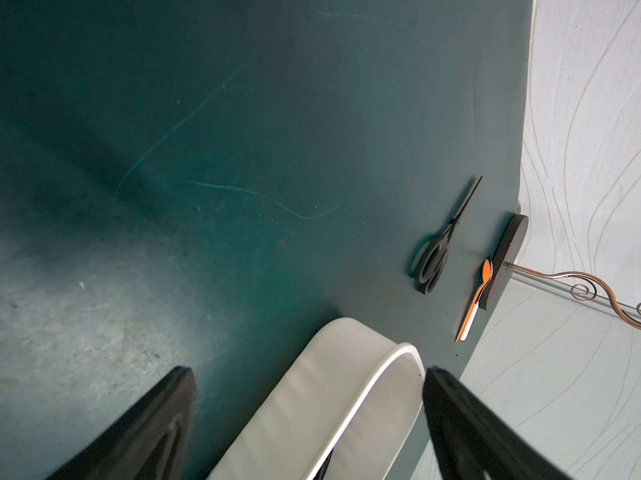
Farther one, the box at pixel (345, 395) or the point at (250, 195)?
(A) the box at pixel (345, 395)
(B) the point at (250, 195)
A
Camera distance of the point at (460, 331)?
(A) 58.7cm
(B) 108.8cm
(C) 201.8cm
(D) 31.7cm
A
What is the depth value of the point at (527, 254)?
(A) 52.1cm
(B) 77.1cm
B
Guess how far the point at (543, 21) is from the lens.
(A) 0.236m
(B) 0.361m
B
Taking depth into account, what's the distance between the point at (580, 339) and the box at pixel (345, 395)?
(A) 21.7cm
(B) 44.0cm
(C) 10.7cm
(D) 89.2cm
D
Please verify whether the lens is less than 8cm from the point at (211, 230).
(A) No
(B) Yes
A
